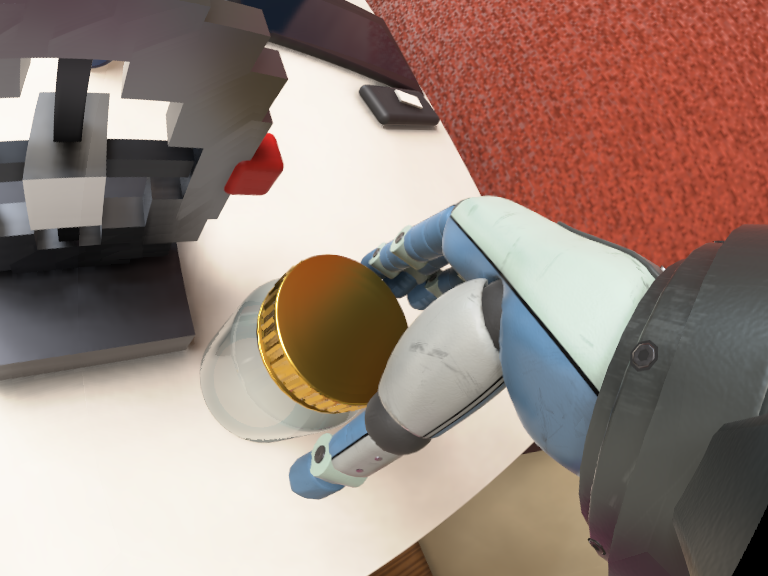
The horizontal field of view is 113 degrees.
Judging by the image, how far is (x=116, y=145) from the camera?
110 millimetres

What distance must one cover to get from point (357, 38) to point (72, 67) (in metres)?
0.509

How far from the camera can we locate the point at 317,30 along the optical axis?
1.379 ft

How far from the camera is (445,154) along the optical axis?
50.0 centimetres

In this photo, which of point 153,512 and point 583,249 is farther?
point 153,512

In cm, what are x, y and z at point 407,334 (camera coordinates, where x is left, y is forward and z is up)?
(-0.5, 8.7, -1.0)

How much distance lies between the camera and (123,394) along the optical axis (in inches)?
6.51

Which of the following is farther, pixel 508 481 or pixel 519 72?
pixel 508 481

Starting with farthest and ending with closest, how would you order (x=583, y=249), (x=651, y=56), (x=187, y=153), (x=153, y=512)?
(x=651, y=56)
(x=153, y=512)
(x=187, y=153)
(x=583, y=249)

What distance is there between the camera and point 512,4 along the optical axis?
48.2 cm

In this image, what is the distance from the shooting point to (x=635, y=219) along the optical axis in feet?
1.368

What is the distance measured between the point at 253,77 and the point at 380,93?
36.9 cm

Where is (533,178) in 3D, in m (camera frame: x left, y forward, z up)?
(-0.213, 0.514, 0.156)

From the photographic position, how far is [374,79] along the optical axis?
0.467 metres

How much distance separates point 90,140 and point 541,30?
0.596 metres

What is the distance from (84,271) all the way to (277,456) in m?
0.146

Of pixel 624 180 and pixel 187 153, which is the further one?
pixel 624 180

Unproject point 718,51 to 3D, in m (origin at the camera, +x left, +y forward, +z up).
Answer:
(-0.414, 0.290, 0.292)

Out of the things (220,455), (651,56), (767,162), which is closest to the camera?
(220,455)

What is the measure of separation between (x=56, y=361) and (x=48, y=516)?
0.077m

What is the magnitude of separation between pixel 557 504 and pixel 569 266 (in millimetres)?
873

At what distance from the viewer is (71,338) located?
13.7 cm

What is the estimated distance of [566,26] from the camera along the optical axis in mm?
431
